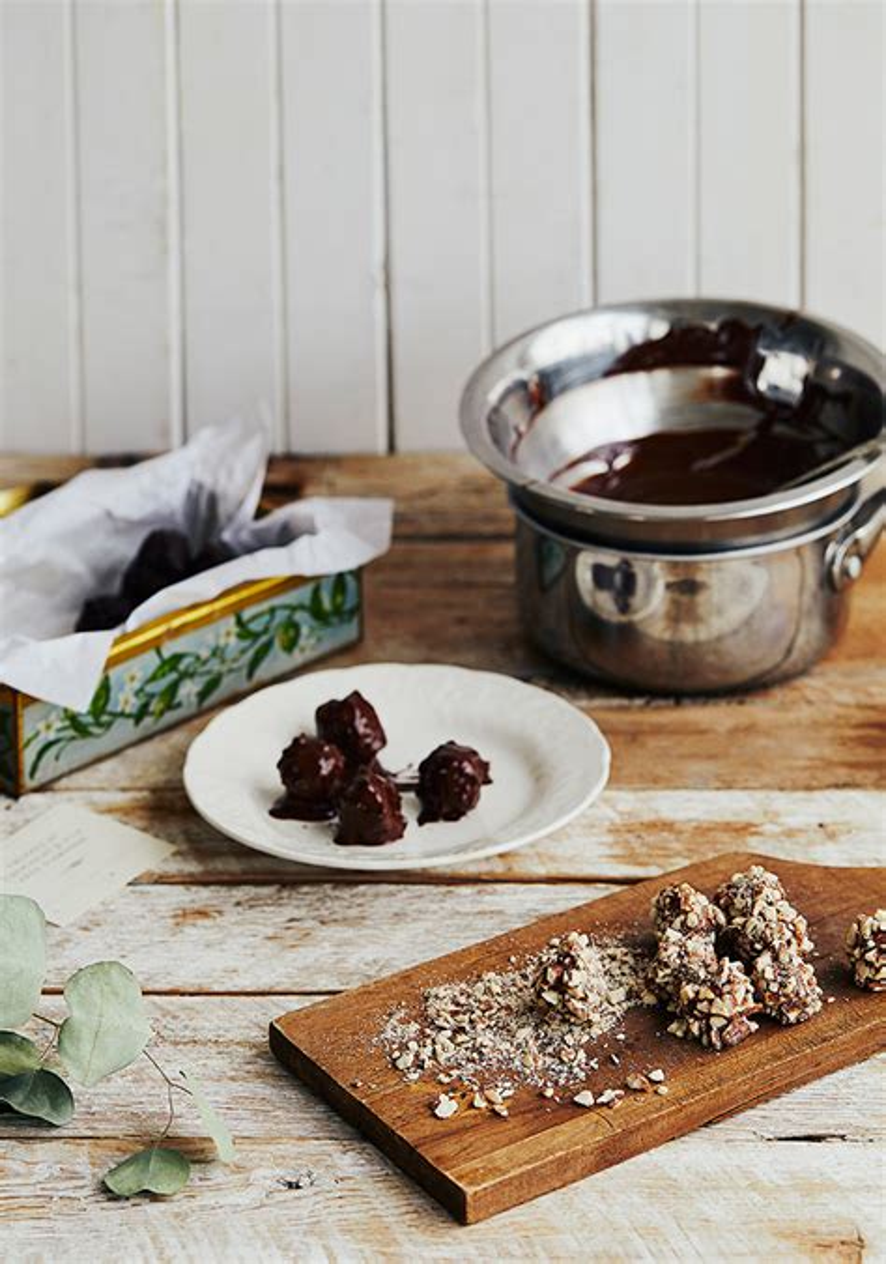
Compute the depth of the white ceramic plate located at (x=414, y=724) in camera coordinates.
Answer:
about 1.44m
Tell me if the chocolate truffle located at (x=451, y=782) would slide into a 0.076m opening without touching the sides. Return a boolean.
Answer:
true
